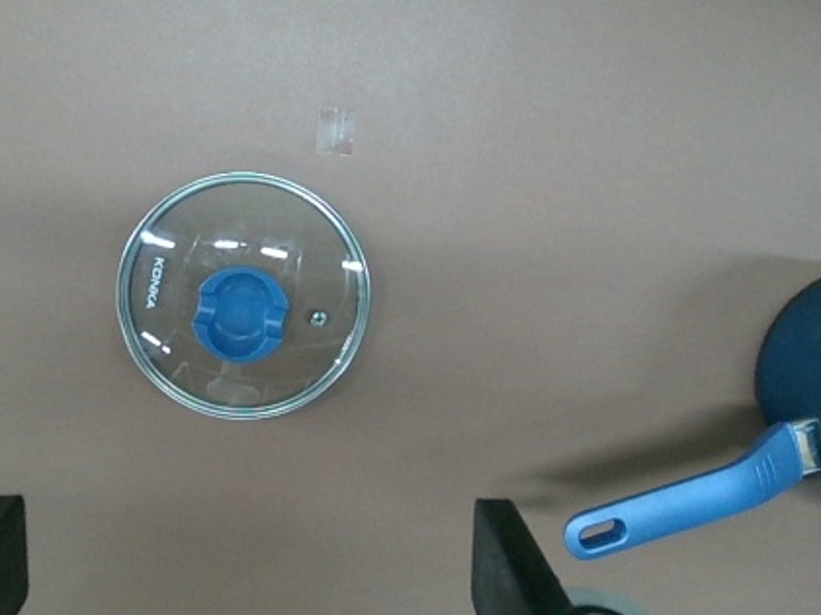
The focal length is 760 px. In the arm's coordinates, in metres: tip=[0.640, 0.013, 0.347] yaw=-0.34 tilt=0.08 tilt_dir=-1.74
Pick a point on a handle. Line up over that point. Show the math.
Handle: at (784, 453)
Going straight down, the gripper lands at: (279, 234)
Error right in the picture ≈ 0.307 m
Error up in the picture ≈ -0.129 m
Picture right, in the arm's axes = (cos(yaw), sin(yaw)) = (cos(-0.34), sin(-0.34)) = (0.943, -0.333)
Picture up, in the arm's axes = (-sin(yaw), cos(yaw)) = (0.333, 0.943)
Move = error right × picture right + error up × picture up = 0.307 × (0.943, -0.333) + (-0.129) × (0.333, 0.943) = (0.247, -0.224) m
New position = tip + move = (0.640, 0.013) + (0.247, -0.224) = (0.887, -0.211) m
Distance to move = √(0.247² + (-0.224)²) = 0.333 m
Lined up to begin with (within 0.02 m)? 0.333 ≥ 0.02, so no
